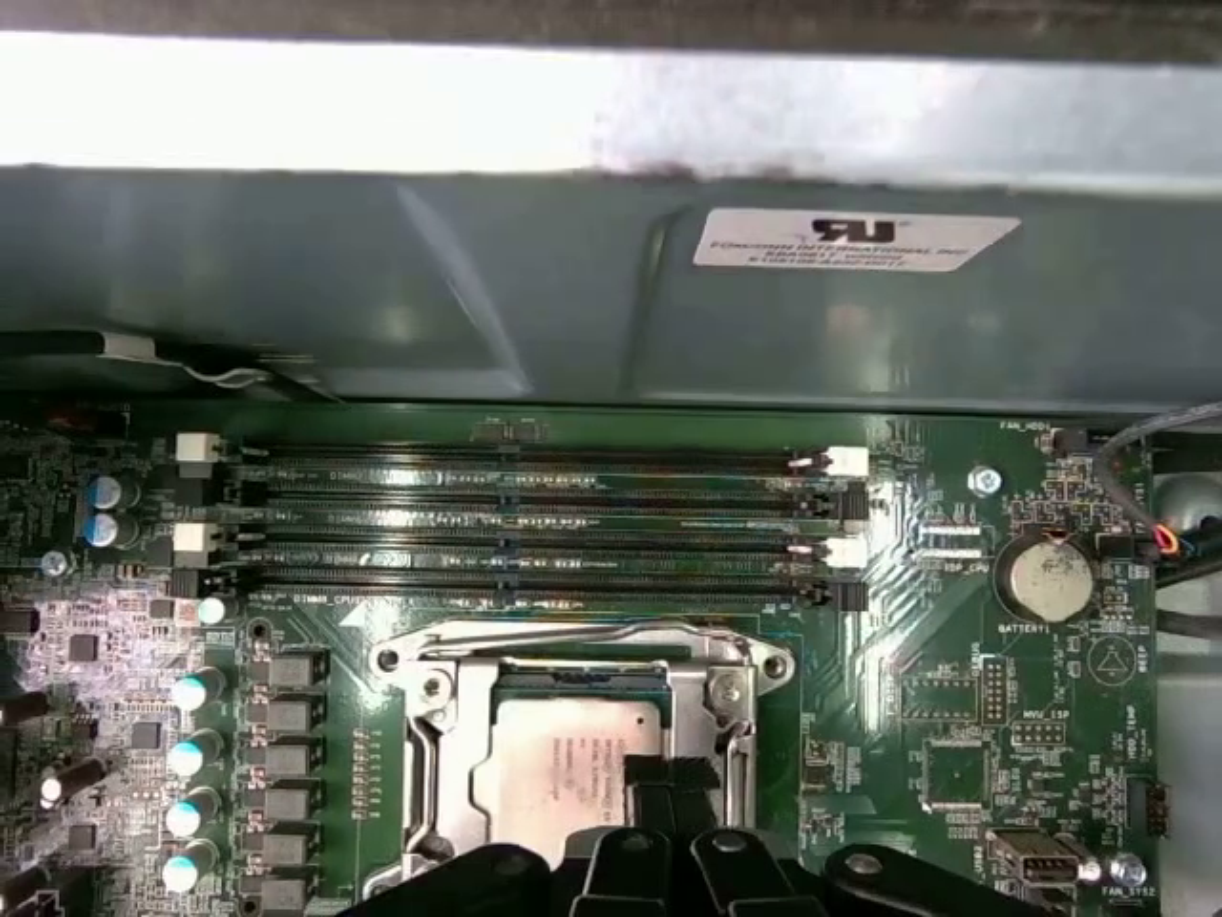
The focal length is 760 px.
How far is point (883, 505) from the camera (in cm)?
18.8
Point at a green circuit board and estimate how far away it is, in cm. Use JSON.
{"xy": [944, 717], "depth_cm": 18.5}
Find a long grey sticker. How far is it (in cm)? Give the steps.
Pixel: (799, 239)
Edges: (704, 236), (990, 246)
Span in pixels = √((990 - 704)² + (246 - 236)²) = 286 px
Actual span ≈ 3.0 cm
Distance from the camera = focal length × actual span / span in pixels = 760 × 3.0 / 286 = 8.0 cm
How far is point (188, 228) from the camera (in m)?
0.085
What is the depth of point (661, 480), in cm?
18.5
